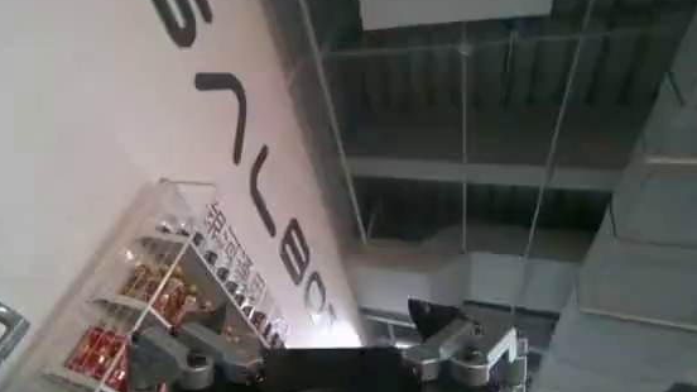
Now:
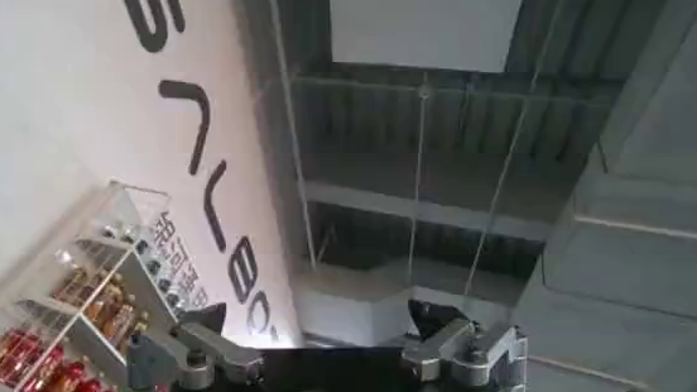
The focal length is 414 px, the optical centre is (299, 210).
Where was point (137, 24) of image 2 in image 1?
[166, 21]
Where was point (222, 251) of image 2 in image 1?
[273, 235]
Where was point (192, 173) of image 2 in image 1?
[236, 162]
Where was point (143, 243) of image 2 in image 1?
[198, 235]
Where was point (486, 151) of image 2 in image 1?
[537, 102]
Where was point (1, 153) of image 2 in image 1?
[60, 164]
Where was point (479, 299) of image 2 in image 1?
[541, 259]
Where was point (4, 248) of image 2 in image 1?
[74, 252]
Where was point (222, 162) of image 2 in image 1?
[264, 147]
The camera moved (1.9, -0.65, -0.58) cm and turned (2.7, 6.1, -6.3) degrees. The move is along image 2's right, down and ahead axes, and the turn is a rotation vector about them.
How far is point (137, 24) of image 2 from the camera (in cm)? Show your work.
Match in image 1: (166, 21)
Lens distortion: small
Without the rotation = (166, 21) rotated by (-2.7, -6.1, 6.3) degrees = (140, 21)
Disparity in x = 140 − 137 = 3 px, too small to triangulate
Estimated depth ≈ 173.4 cm
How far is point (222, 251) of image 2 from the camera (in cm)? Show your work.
Match in image 1: (273, 235)
Lens distortion: small
Without the rotation = (273, 235) rotated by (-2.7, -6.1, 6.3) degrees = (224, 250)
Disparity in x = 224 − 222 = 2 px, too small to triangulate
Estimated depth ≈ 270.8 cm
